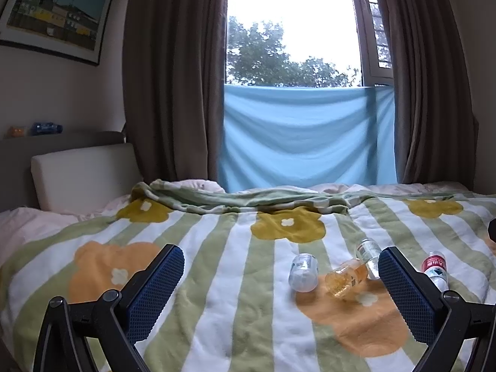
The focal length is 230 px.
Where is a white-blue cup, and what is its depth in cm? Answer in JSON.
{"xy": [303, 277], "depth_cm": 43.6}
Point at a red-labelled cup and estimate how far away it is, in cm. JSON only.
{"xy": [434, 268], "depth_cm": 36.5}
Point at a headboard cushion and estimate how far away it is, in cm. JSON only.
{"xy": [83, 175], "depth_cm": 67.8}
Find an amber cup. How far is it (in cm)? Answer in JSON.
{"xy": [348, 278], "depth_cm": 41.1}
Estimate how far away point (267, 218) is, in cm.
79.6
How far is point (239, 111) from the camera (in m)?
1.279
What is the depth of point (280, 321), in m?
0.356
